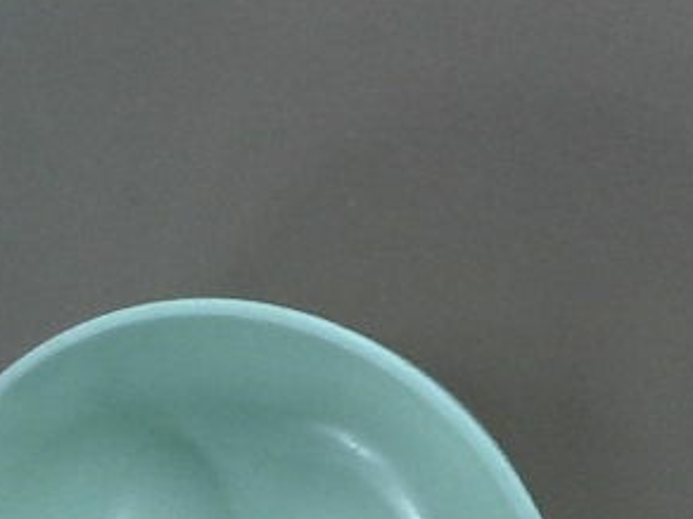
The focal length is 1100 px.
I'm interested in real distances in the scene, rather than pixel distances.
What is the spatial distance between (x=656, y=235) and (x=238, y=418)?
10.0 cm

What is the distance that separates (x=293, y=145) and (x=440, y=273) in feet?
0.150

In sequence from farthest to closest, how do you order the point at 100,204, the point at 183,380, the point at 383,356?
the point at 100,204 > the point at 183,380 > the point at 383,356

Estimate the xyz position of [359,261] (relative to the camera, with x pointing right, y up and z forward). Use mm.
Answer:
(3, 0, 254)

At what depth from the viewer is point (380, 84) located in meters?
0.250

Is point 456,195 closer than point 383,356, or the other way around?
point 383,356

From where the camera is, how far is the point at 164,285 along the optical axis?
0.267 meters

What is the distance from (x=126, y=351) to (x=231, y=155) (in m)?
0.062

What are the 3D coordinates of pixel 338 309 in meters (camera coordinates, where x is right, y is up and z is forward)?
(-0.002, -0.011, 0.256)

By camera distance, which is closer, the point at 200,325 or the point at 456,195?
the point at 200,325

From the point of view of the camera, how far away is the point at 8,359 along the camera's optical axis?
27.9 cm

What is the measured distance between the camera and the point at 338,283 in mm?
256

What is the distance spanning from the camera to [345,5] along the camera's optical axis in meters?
0.251

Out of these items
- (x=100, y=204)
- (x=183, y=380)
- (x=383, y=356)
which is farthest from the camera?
(x=100, y=204)

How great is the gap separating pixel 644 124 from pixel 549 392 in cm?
6.3

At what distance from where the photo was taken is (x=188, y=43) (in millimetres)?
262

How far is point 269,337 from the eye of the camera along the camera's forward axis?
0.213 m

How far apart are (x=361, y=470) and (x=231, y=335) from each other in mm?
52

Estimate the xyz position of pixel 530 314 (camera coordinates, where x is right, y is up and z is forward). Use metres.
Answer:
(0.041, -0.012, 0.244)

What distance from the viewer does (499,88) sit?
243 mm

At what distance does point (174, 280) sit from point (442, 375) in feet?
0.224

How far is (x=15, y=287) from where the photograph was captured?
277 millimetres

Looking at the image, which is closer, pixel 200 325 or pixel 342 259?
pixel 200 325
